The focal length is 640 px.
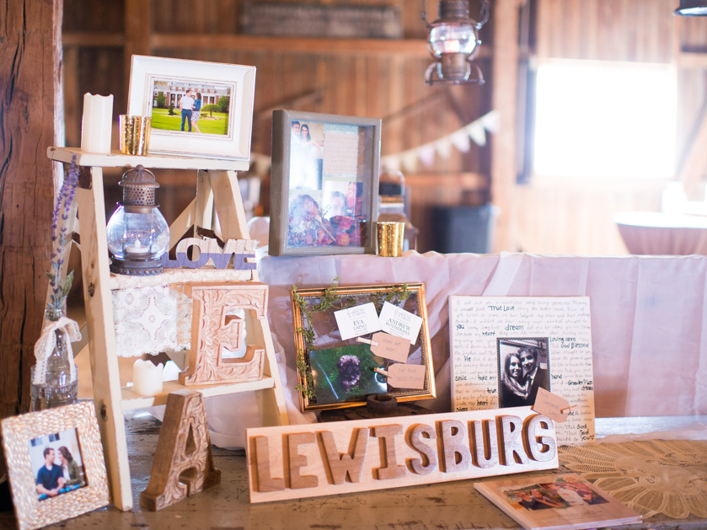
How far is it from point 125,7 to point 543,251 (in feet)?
13.5

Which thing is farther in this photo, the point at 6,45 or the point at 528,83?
the point at 528,83

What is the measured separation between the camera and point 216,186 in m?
1.58

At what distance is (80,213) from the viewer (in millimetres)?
1400

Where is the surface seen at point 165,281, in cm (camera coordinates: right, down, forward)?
(-41, 4, 139)

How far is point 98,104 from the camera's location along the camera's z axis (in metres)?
1.33

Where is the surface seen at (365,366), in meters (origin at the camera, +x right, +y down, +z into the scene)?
(0.03, 0.26, 1.65)

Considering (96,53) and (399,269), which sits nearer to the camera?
(399,269)

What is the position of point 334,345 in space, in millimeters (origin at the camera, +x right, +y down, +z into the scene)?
(-50, 206, 1645)

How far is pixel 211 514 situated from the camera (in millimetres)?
1311

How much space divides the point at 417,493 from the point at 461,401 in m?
0.33

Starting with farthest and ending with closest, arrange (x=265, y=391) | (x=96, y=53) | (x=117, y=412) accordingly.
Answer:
(x=96, y=53) > (x=265, y=391) > (x=117, y=412)

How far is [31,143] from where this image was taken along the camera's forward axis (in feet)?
5.32

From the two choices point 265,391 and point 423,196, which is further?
point 423,196

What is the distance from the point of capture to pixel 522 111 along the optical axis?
18.4 ft

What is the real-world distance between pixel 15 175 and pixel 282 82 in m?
3.99

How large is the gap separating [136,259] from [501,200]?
4655 millimetres

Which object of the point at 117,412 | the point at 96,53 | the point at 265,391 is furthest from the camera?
the point at 96,53

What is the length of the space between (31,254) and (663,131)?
5.66 metres

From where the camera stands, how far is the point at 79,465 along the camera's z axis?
127 centimetres

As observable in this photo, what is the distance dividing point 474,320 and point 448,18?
4.66 feet

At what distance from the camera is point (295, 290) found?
163 cm

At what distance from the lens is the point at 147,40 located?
5.06 m
